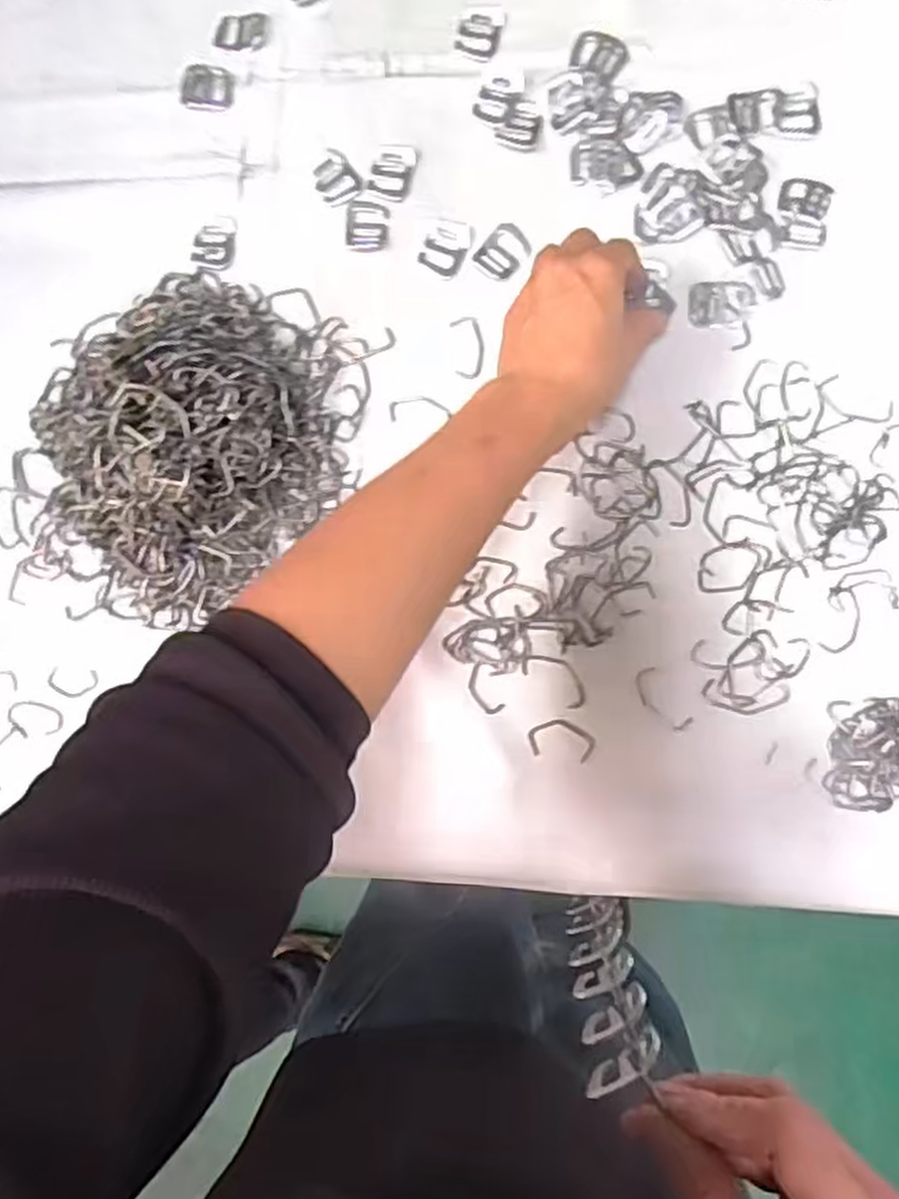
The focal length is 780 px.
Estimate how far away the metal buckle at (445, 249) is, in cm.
47.2
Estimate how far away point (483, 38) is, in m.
0.483
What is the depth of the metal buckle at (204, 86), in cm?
50.0
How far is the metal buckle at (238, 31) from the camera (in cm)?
50.4
